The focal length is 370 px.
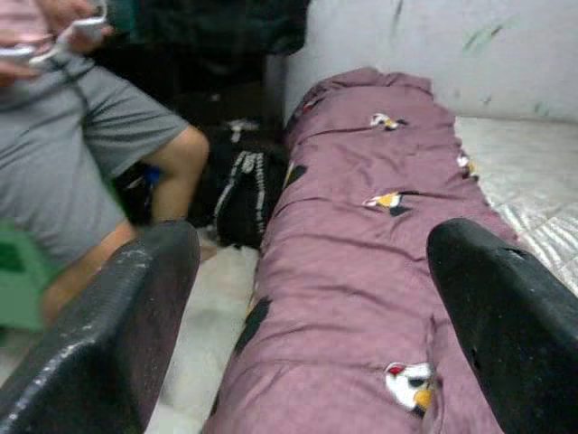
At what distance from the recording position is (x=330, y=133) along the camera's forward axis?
44.42 inches

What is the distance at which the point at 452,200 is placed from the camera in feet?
2.72

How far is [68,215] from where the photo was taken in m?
0.64

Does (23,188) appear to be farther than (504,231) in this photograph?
No

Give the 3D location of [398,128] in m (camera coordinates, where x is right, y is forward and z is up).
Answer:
(0.339, 1.181, 0.279)

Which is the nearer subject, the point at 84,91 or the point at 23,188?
the point at 23,188

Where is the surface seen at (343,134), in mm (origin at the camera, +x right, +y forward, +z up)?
(156, 1124, 248)

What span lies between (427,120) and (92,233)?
104.3 centimetres

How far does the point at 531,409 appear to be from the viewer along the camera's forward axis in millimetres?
63

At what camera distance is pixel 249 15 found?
1.01 meters

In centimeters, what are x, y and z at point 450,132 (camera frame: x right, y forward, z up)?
(50.5, 118.2, 26.8)

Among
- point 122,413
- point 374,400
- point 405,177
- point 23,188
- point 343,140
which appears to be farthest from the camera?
point 343,140

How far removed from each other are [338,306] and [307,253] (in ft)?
0.45

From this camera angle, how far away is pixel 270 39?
41.29 inches

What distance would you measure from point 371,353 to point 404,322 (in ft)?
0.24

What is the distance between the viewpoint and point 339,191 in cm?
85.6

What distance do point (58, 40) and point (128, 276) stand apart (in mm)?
963

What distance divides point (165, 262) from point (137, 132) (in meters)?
0.90

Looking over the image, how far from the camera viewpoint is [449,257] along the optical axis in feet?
0.31

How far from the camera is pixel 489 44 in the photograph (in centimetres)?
131.3

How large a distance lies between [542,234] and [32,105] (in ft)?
3.36

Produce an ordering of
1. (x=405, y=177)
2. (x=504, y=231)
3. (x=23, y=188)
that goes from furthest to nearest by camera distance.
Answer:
(x=405, y=177), (x=504, y=231), (x=23, y=188)

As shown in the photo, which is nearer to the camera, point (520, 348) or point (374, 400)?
point (520, 348)
